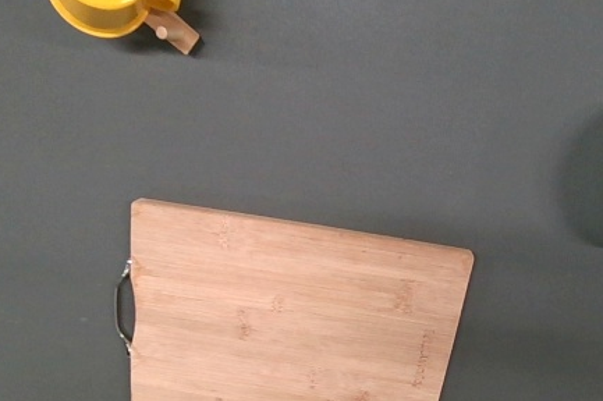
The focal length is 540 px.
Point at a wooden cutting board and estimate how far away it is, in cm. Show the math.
Position in the image: (277, 327)
Edge pixels: (135, 303), (448, 353)
Size in pixels = sqrt((448 - 135)^2 + (353 - 303)^2) = 317 px
Physical size: about 32.4 cm
Depth = focal length * physical size / size in pixels = 540 * 32.4 / 317 = 55.2 cm
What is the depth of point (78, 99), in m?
0.49
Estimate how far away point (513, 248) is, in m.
0.52
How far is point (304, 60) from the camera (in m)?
0.47
